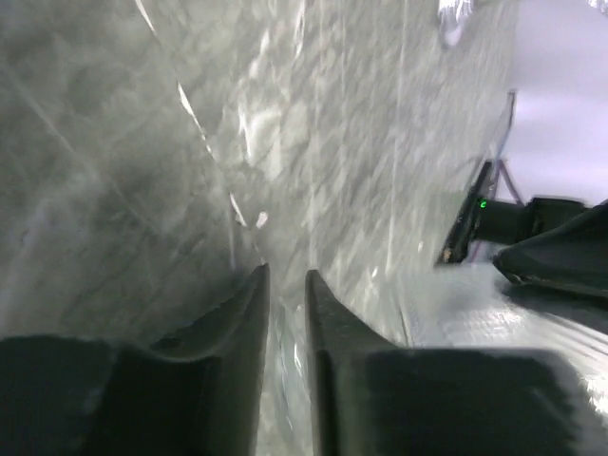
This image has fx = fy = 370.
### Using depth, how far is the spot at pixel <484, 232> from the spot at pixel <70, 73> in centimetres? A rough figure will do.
51

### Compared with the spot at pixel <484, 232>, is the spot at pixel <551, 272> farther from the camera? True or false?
False

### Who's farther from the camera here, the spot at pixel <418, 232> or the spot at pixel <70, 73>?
spot at pixel <418, 232>

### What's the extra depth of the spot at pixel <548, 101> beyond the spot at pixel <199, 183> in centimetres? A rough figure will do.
51

